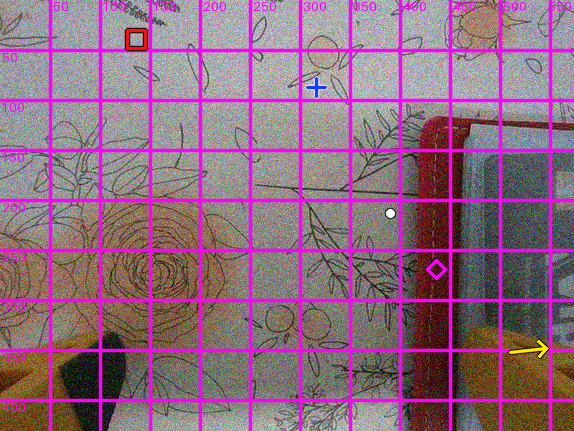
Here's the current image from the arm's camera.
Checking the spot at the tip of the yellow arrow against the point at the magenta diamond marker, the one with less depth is the spot at the tip of the yellow arrow.
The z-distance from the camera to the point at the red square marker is 4 inches.
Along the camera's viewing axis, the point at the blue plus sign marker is 4 inches out.
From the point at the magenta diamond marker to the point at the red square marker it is 4 inches.
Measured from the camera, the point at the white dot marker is 4 inches away.
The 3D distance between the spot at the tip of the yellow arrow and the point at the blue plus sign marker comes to 3 inches.
